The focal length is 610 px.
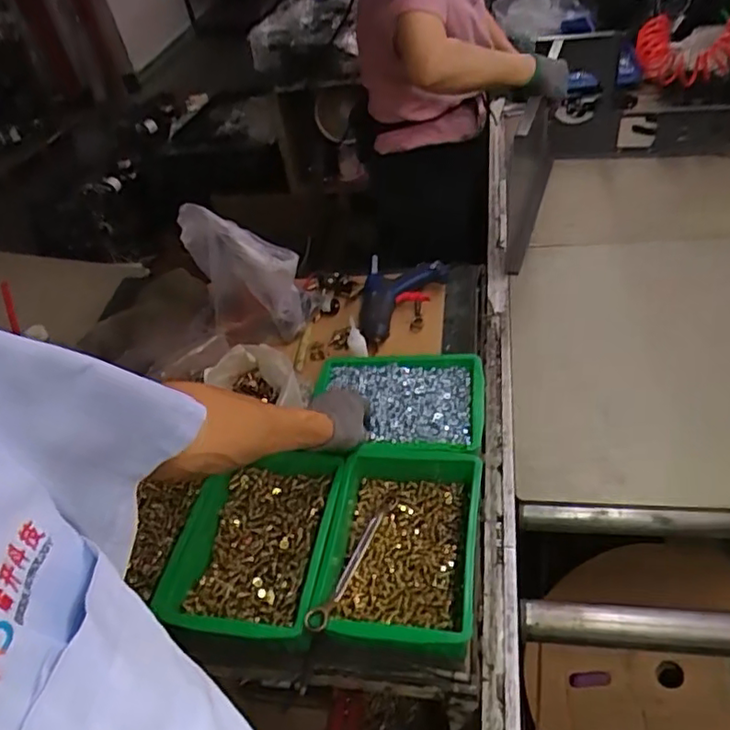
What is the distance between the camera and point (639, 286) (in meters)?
1.187

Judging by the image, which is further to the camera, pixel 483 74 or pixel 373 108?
pixel 373 108

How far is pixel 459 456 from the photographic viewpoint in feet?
2.610

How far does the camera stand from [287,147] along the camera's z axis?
210.5cm

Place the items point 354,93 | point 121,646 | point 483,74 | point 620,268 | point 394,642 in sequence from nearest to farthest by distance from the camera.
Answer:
point 121,646 < point 394,642 < point 483,74 < point 620,268 < point 354,93

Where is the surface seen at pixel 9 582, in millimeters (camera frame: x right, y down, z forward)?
(-139, 85, 239)

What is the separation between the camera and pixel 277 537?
0.810 meters

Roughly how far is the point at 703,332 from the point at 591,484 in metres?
0.493

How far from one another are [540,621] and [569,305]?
698 mm

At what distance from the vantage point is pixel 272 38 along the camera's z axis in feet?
6.303

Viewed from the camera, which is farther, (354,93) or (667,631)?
(354,93)

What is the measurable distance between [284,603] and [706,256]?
0.994 m

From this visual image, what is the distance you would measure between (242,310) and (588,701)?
2.689ft

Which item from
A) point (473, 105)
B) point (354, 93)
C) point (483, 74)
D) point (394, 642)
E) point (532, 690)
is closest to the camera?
point (394, 642)

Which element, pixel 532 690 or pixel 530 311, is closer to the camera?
pixel 532 690

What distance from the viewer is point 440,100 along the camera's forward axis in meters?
1.245

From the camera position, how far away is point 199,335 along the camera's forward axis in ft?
3.687

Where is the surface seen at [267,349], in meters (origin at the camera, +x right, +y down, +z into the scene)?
(-0.135, -0.021, 0.843)

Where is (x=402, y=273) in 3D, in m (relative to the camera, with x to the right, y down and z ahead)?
(0.072, -0.176, 1.175)

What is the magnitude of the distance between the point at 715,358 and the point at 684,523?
35.3cm

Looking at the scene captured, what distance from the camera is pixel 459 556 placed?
74.6 centimetres

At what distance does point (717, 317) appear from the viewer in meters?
1.128

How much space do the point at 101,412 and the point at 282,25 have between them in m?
1.817
